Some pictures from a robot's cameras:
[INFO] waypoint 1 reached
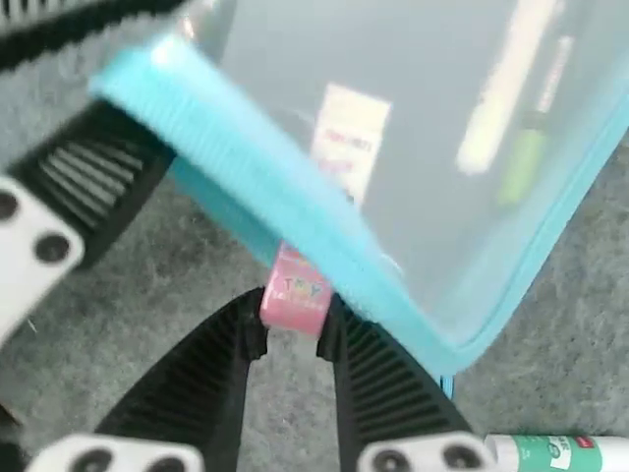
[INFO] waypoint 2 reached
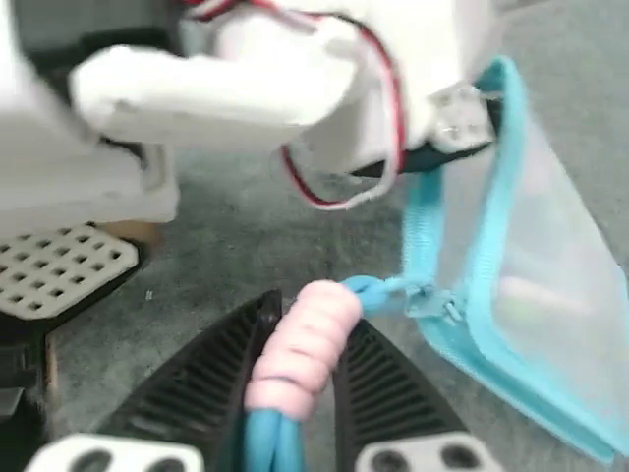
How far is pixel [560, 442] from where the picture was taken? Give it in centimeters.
Close to 28.8 centimeters.
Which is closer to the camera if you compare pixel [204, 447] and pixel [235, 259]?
Pixel [204, 447] is closer.
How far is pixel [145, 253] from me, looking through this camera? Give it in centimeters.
24.7 centimeters from the camera.
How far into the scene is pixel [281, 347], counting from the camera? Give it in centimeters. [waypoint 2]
It's roughly 10.5 centimeters from the lens.
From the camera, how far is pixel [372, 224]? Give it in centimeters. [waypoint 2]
About 28.3 centimeters.
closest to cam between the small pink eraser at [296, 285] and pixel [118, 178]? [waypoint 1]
That would be pixel [118, 178].
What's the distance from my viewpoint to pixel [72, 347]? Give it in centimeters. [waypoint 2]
Around 23.0 centimeters.
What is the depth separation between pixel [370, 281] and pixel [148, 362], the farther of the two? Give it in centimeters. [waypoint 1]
by 11.6 centimeters
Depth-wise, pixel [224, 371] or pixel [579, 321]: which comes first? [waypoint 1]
Pixel [224, 371] is closer to the camera.
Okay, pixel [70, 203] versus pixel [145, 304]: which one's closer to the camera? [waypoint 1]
Pretty sure it's pixel [70, 203].
